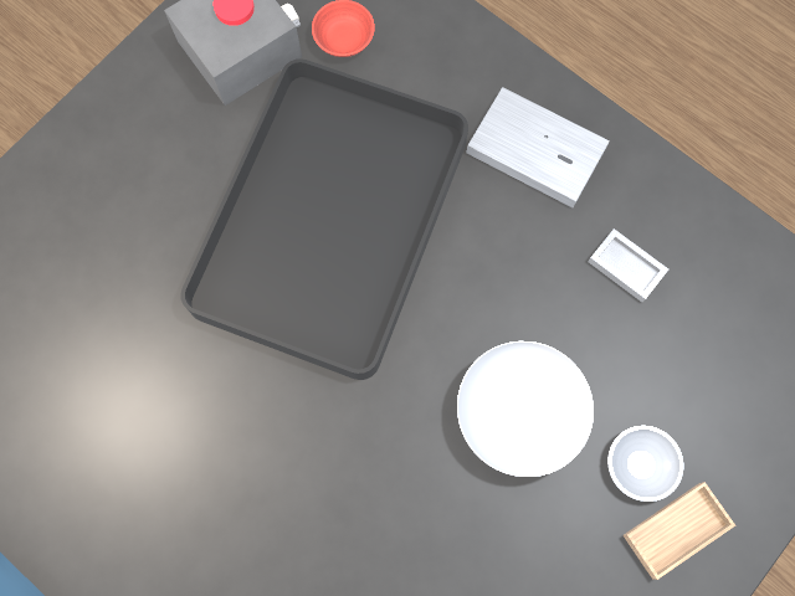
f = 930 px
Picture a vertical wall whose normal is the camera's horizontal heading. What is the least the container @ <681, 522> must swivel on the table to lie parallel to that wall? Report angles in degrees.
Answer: 32 degrees
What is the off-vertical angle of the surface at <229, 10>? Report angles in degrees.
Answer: 90 degrees
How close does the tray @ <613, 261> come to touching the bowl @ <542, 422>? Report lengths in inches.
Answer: 5.2 in
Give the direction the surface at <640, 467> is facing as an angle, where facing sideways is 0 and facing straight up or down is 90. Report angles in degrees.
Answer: 90 degrees
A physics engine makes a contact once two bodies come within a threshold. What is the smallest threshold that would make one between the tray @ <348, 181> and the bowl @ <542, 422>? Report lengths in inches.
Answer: 4.0 in
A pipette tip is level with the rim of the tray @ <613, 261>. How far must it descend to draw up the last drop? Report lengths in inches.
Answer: 0.4 in
